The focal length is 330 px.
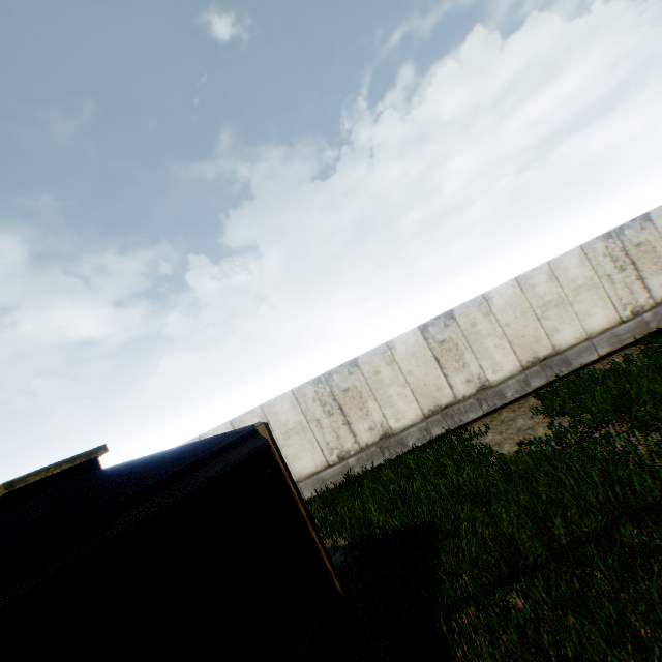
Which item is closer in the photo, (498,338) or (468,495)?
(468,495)

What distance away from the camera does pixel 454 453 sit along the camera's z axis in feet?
29.5

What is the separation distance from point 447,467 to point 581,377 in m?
5.41

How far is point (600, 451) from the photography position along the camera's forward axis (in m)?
6.61

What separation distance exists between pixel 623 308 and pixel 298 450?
1200cm

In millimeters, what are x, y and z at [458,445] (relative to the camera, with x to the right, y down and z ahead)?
(3543, 3170, 9180)

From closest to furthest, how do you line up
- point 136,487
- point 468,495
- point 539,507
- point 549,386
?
point 136,487, point 539,507, point 468,495, point 549,386

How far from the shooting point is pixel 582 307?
36.7 ft

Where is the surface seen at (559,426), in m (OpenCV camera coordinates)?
(5.55, 2.33, 8.05)

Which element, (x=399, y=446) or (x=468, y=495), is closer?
(x=468, y=495)

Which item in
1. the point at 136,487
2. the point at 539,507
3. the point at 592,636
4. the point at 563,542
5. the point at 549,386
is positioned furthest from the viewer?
the point at 549,386

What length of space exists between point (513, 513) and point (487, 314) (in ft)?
22.9

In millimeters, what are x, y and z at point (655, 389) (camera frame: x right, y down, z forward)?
(7447, 1342, 7602)

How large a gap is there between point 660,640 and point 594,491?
2.26 meters

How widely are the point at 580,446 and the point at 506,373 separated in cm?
434

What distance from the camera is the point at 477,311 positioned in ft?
37.2

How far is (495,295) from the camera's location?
11328 mm

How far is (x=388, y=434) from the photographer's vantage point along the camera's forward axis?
11336 mm

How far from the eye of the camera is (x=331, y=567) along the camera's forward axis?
3.17m

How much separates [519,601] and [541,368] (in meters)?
8.17

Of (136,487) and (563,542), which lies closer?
(136,487)

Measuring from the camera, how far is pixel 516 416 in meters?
10.3

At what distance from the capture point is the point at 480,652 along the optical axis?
4.23 meters
